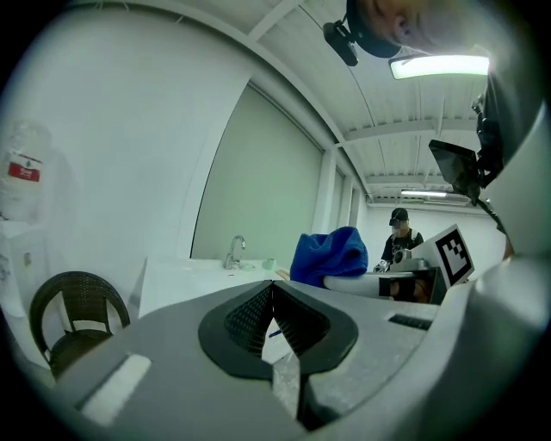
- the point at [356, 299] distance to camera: 6.7 cm
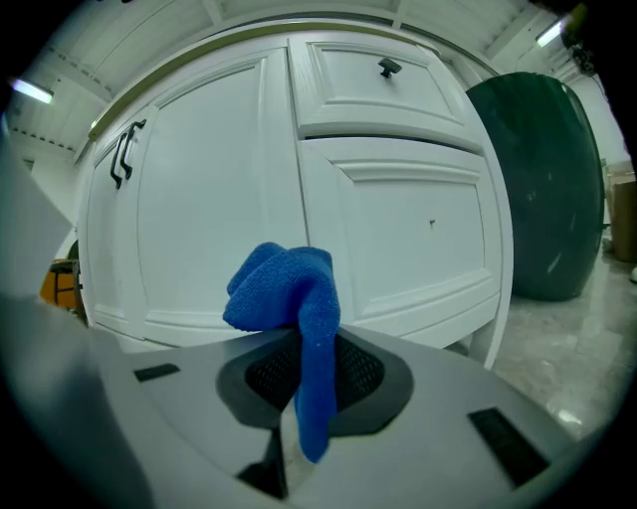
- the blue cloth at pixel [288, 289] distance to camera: 8.7 cm
